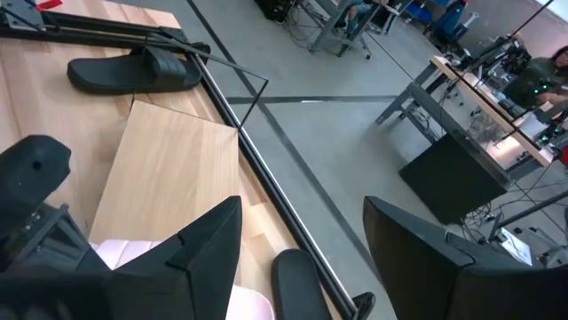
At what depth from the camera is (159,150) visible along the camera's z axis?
18.52 inches

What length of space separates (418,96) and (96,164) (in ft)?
9.747

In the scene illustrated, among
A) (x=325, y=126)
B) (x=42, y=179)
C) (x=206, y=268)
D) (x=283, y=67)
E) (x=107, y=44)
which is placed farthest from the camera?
(x=283, y=67)

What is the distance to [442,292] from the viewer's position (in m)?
0.063

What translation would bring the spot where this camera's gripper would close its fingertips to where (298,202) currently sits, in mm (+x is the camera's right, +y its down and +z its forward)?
(96, 261, 1742)

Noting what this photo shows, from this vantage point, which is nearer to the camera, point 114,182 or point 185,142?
point 114,182

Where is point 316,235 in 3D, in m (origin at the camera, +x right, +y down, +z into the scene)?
(0.209, 0.463, 1.750)

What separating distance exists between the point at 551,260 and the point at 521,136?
1.481 metres

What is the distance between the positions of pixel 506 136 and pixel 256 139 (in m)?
2.142

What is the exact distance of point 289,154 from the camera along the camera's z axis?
2.111m

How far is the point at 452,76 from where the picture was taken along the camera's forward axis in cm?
258.5

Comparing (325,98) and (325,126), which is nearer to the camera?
(325,126)

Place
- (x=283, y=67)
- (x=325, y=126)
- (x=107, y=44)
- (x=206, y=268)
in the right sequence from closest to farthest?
(x=206, y=268), (x=107, y=44), (x=325, y=126), (x=283, y=67)

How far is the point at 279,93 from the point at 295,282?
226.5 cm

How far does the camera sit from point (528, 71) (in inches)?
95.11

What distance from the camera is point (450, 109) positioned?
2854mm

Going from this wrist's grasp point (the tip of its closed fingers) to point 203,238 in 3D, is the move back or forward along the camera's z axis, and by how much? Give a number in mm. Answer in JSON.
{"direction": "back", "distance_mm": 37}

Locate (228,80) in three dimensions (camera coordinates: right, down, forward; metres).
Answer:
(-0.431, -0.628, 2.339)

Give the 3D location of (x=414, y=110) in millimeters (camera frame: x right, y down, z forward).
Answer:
(1463, -523, 3171)

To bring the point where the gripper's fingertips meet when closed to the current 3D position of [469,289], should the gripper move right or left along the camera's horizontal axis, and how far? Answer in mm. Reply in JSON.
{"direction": "right", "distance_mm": 26}

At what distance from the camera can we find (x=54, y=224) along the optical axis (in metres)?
0.225

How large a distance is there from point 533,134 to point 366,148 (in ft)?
4.292

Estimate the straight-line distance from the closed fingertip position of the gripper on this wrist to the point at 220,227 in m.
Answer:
0.040

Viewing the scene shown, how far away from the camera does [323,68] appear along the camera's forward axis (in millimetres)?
3433

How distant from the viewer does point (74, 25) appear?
1.965ft

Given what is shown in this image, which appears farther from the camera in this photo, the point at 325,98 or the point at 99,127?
the point at 325,98

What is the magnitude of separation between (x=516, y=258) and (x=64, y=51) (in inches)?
130.36
